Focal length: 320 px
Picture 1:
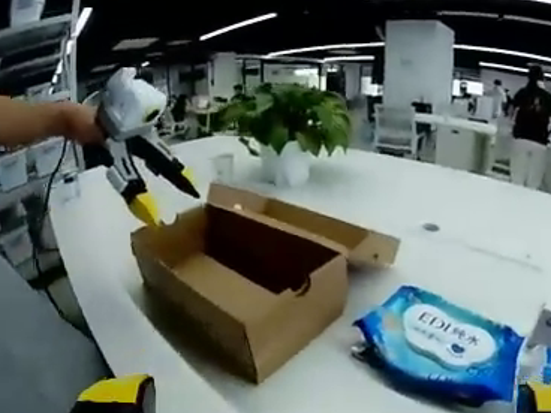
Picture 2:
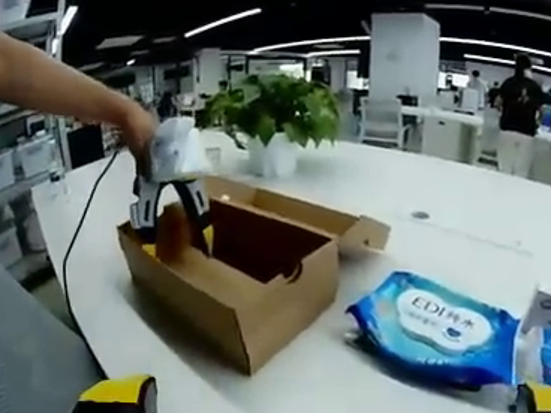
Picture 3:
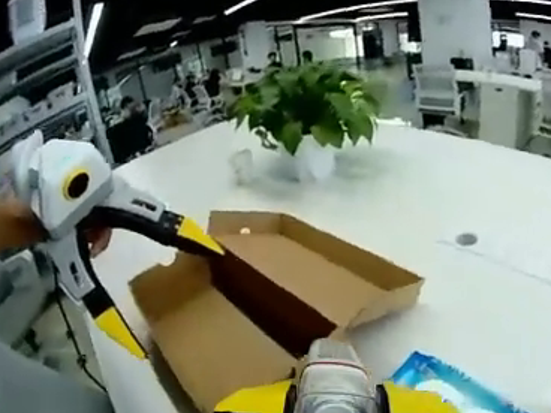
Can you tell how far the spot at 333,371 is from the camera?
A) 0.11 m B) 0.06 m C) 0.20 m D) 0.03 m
A)

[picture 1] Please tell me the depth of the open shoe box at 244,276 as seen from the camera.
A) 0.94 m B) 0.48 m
B)

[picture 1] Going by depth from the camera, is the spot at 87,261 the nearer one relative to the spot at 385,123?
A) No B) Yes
B)

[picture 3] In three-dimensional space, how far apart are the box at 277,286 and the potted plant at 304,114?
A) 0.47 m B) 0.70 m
A)

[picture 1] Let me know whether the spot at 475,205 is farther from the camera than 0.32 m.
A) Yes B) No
A)

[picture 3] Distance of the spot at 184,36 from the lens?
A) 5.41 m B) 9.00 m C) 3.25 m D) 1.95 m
A)

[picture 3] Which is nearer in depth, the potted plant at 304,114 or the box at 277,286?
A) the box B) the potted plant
A)

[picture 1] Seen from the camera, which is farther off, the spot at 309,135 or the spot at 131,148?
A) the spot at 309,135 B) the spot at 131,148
A)

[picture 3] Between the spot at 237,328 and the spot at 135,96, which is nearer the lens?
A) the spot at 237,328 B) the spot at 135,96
A)

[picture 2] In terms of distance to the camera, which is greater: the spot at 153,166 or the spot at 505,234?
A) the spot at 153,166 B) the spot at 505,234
B)

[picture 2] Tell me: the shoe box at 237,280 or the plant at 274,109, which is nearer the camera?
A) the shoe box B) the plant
A)

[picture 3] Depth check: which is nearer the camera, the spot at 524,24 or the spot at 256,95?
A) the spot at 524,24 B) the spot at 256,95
B)

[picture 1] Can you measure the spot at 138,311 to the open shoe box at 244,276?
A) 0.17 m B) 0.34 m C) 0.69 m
A)

